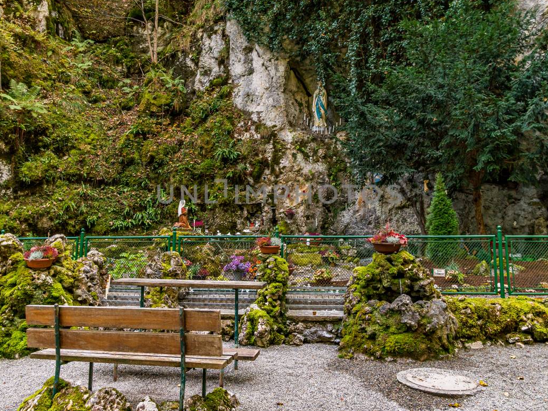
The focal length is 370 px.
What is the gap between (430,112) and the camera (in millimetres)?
11493

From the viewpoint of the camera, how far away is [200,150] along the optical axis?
16621mm

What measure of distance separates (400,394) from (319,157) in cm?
1241

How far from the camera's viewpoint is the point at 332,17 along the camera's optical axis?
50.9 ft

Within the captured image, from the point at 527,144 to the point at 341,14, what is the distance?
28.9 feet

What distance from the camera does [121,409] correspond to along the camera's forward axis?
360 cm

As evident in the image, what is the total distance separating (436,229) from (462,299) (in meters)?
5.16

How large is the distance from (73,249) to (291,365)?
6.93 m

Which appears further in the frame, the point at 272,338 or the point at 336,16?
the point at 336,16

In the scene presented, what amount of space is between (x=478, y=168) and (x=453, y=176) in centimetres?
94

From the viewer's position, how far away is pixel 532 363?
5365 millimetres

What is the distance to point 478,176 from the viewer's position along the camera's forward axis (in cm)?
1176

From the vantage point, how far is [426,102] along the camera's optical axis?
11705 millimetres

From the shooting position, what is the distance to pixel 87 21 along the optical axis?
2164 centimetres

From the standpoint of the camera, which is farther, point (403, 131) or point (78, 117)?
point (78, 117)

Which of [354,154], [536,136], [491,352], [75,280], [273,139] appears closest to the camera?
[491,352]

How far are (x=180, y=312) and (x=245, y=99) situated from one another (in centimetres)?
1508

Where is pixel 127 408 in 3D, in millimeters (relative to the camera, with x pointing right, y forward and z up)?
(-1399, 3664, -1937)

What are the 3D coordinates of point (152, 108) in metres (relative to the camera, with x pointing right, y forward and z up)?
(-5.96, 18.17, 4.78)

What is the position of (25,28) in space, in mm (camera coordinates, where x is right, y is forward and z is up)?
(-11867, 17612, 8438)

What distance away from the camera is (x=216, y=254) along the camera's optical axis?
8.74 m

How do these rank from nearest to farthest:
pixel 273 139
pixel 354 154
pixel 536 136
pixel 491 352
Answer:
pixel 491 352, pixel 536 136, pixel 354 154, pixel 273 139

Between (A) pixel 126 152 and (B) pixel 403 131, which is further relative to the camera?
(A) pixel 126 152
